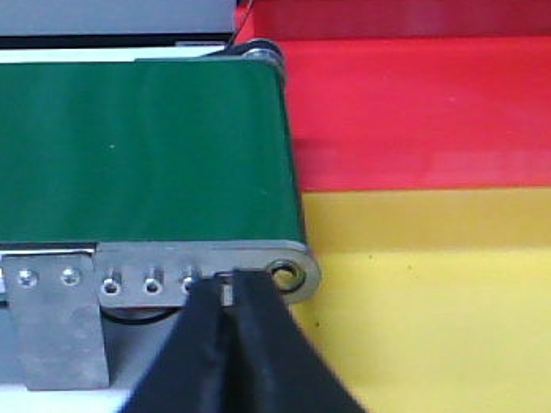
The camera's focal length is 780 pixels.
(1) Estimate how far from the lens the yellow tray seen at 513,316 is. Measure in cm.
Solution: It's 35.6 cm away.
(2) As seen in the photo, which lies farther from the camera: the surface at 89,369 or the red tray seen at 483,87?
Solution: The farther one is the red tray seen at 483,87.
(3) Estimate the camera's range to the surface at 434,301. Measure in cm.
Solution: It's roughly 36.1 cm from the lens.
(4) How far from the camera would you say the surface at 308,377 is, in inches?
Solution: The surface at 308,377 sits about 3.4 in away.
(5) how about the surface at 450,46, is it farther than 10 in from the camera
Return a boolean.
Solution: true
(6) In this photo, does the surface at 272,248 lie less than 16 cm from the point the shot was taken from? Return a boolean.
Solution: false
